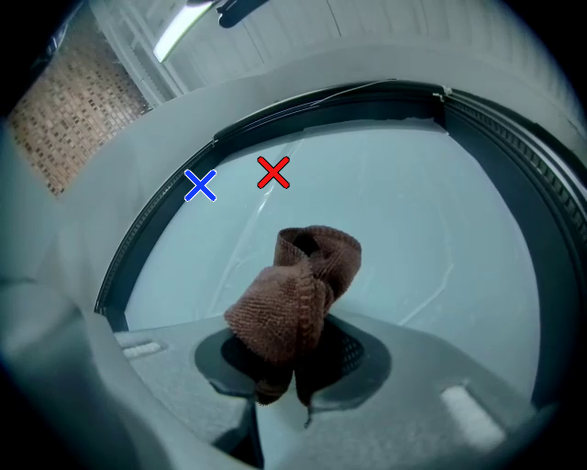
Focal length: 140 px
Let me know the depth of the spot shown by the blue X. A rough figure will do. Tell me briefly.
Somewhere near 45 cm.
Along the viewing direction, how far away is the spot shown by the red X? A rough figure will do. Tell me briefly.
I'd say 28 cm.
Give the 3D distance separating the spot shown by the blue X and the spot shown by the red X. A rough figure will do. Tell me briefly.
approx 36 cm
